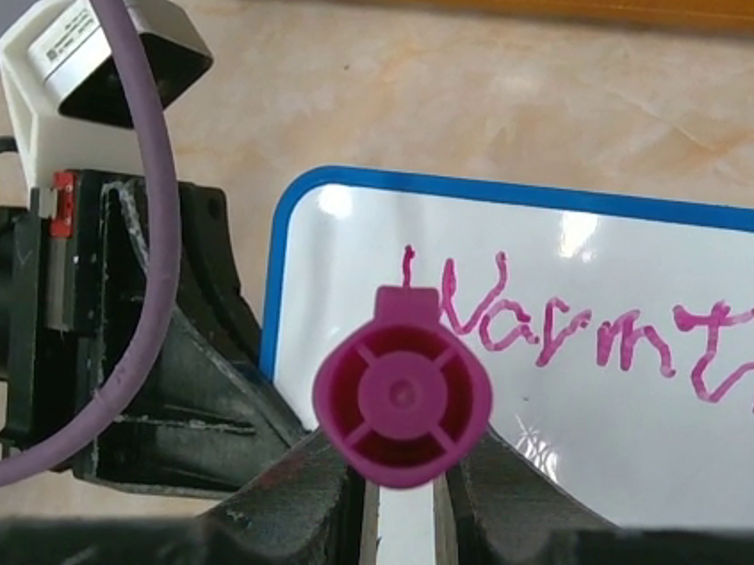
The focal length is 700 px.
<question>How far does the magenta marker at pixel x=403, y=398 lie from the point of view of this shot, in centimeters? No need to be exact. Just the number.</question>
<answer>7</answer>
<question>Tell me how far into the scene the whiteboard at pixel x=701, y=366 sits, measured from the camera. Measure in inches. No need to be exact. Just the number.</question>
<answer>7</answer>
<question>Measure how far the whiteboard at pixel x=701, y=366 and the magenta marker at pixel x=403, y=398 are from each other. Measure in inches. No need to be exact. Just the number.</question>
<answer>5</answer>
